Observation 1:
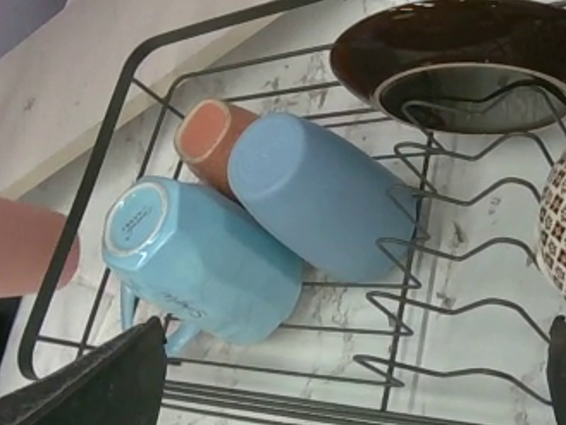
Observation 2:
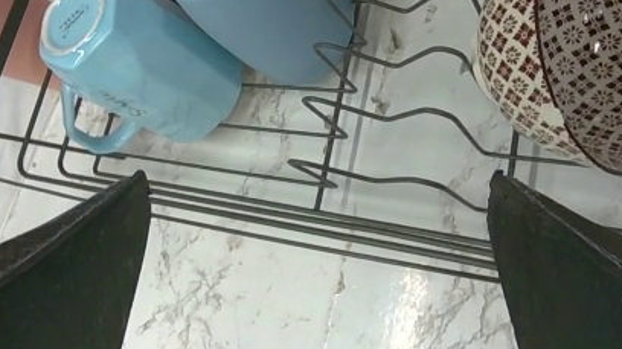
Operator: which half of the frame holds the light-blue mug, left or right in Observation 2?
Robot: left
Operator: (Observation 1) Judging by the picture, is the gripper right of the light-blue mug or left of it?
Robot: right
